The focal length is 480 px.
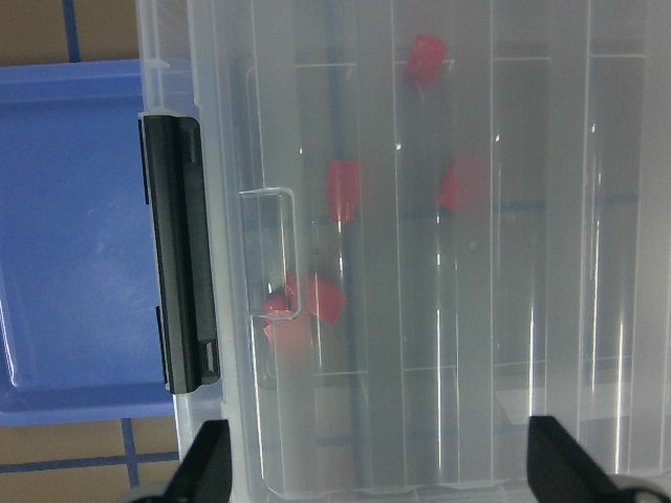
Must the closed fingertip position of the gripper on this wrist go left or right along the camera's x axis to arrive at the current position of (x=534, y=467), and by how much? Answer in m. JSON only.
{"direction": "right", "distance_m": 0.045}

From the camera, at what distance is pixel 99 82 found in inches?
17.15

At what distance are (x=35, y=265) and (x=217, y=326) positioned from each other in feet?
0.858

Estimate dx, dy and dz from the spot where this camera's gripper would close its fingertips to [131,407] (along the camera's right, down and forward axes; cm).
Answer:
(-22.1, 9.9, 32.6)

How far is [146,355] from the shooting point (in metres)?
0.497

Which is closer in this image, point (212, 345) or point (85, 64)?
point (212, 345)

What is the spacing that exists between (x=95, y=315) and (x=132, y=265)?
0.214ft

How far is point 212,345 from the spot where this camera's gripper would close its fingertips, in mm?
199

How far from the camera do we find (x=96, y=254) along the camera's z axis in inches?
18.83

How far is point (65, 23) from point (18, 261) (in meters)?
0.232

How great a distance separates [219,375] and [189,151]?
15.5 cm

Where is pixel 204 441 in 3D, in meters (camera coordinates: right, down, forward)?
(-0.036, 0.051, 0.130)

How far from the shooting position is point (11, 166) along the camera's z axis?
1.515ft

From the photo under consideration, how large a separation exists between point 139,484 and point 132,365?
0.136 m

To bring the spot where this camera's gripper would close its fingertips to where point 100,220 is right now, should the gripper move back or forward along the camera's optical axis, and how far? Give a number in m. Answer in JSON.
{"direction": "forward", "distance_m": 0.313}

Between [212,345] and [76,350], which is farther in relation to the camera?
[76,350]

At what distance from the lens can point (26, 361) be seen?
493mm

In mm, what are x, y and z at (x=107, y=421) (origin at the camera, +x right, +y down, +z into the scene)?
(-243, 179, 505)

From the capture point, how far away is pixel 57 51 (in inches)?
17.68

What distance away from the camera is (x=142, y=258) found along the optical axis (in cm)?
48.1

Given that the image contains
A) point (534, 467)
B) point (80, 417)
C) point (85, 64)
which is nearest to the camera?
point (534, 467)

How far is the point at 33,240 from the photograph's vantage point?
18.64 inches

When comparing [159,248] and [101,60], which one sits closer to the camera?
[159,248]

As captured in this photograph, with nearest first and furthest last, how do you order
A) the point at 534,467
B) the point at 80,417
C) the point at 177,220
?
the point at 534,467, the point at 177,220, the point at 80,417

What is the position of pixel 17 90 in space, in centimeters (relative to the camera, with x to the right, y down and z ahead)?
(-29.3, -14.5, 43.8)

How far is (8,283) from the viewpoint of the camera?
47.9 centimetres

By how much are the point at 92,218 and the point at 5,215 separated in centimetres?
8.3
